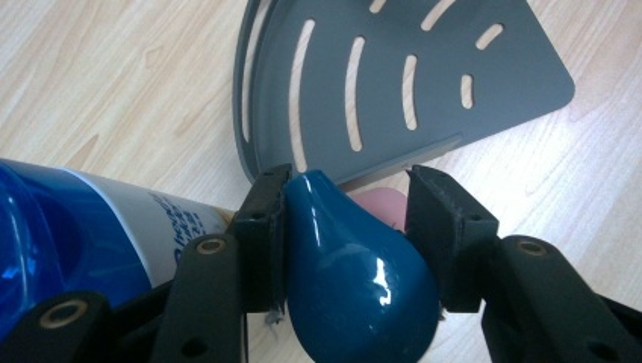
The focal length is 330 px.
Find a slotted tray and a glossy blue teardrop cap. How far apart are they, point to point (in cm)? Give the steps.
Slotted tray: pixel (523, 82), depth ≈ 22.2 cm
Glossy blue teardrop cap: pixel (362, 288), depth ≈ 7.8 cm
Difference in the image plane ≈ 15.9 cm
Depth difference = 22.2 - 7.8 = 14.4 cm
Distance = √(difference in the image plane² + depth difference²) = √(15.9² + 14.4²) = 21.5 cm
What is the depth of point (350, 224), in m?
0.085
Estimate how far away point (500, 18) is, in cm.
23.1
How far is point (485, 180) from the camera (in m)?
0.215
